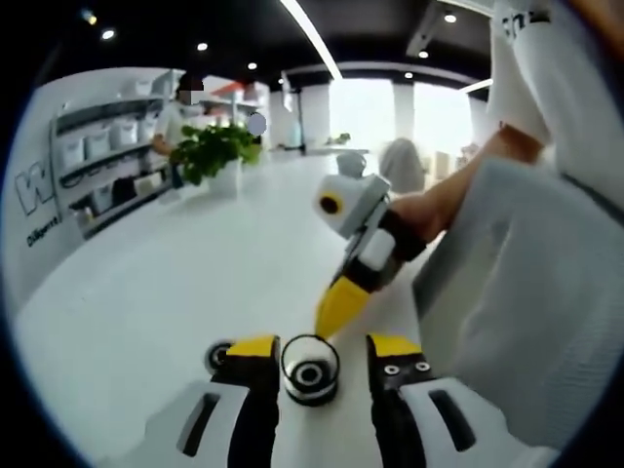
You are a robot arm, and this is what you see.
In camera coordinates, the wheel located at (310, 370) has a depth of 139 millimeters.
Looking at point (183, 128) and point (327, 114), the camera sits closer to point (183, 128).
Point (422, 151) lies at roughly 4298 millimeters from the camera.
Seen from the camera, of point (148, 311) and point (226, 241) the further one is point (226, 241).
